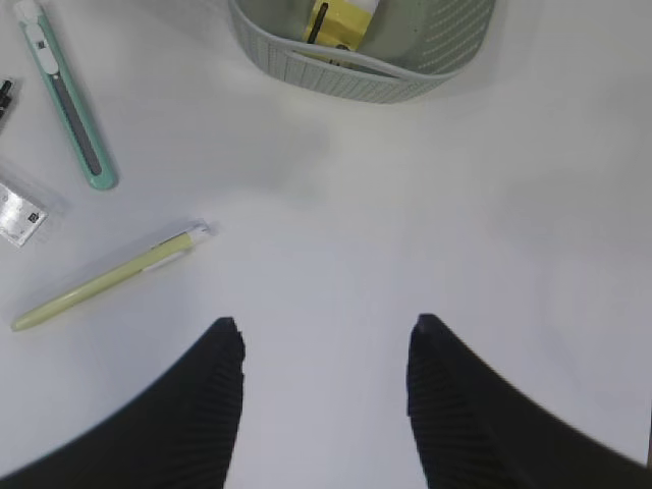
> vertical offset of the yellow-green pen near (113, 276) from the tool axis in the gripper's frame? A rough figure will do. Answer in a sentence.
In gripper coordinates, the vertical correction needed to align with the yellow-green pen near (113, 276) is 8 cm down.
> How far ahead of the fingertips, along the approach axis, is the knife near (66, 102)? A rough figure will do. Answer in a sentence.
Only counting the approach direction, the knife near (66, 102) is forward of the fingertip plane by 23 cm.
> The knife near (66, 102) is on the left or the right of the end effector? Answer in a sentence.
To center on the knife near (66, 102), the arm must translate left.
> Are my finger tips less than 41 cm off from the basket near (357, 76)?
yes
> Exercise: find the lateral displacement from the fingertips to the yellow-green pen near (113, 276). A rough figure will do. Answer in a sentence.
The lateral offset of the yellow-green pen near (113, 276) from the gripper fingertips is 13 cm left.
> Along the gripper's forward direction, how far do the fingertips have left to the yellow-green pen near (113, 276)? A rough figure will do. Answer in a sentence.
For the fingertips to be even with the yellow-green pen near (113, 276), the arm must advance 17 cm.
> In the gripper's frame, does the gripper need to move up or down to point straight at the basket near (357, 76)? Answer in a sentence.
In the gripper's frame, pointing straight at the basket near (357, 76) requires the gripper to move up.
